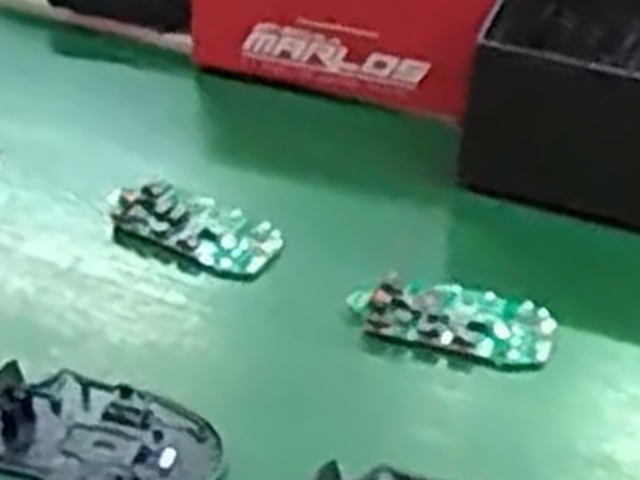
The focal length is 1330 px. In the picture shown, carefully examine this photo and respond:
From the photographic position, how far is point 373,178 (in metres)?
0.753

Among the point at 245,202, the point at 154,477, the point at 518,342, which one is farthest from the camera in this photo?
the point at 245,202

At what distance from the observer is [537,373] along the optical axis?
2.129 ft

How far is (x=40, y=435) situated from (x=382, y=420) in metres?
0.157

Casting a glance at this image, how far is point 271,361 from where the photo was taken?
2.130ft

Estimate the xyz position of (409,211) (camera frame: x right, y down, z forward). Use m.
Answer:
(0.048, -0.016, 0.736)

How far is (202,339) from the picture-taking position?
2.192 ft

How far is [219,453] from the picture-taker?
58.7 cm

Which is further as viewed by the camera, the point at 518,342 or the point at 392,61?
the point at 392,61

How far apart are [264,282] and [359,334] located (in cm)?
6.4

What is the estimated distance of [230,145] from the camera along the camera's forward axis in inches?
30.43

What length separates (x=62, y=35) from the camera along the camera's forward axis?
88.3cm

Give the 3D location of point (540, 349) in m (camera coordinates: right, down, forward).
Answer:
(0.106, 0.053, 0.657)

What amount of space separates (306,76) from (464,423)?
0.938 feet

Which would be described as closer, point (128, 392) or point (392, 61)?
point (128, 392)

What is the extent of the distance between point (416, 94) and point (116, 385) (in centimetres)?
28.8

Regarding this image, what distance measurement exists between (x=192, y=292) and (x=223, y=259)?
0.027 meters

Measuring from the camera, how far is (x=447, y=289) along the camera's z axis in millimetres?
684

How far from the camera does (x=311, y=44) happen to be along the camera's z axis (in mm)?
814

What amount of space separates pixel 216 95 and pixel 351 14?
0.317ft

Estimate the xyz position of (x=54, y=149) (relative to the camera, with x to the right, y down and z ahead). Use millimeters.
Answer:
(-156, -53, 770)

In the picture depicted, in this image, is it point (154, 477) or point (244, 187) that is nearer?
point (154, 477)

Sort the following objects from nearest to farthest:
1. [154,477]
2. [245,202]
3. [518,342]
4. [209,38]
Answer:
[154,477] → [518,342] → [245,202] → [209,38]
